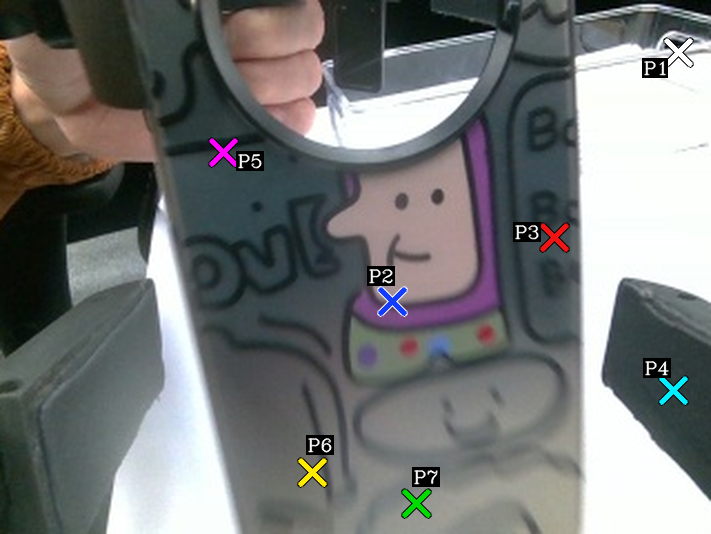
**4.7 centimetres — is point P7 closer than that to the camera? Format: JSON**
{"value": false}

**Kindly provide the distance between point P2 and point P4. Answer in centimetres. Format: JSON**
{"value_cm": 4.7}

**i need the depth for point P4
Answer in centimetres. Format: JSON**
{"value_cm": 7.6}

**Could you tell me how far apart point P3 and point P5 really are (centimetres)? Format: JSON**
{"value_cm": 6.2}

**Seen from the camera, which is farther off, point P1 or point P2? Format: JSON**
{"value": "point P1"}

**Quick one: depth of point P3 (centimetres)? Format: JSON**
{"value_cm": 9.2}

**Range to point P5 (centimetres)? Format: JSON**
{"value_cm": 8.0}

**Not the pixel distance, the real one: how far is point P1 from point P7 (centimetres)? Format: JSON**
{"value_cm": 30.9}

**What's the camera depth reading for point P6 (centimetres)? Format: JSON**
{"value_cm": 9.7}

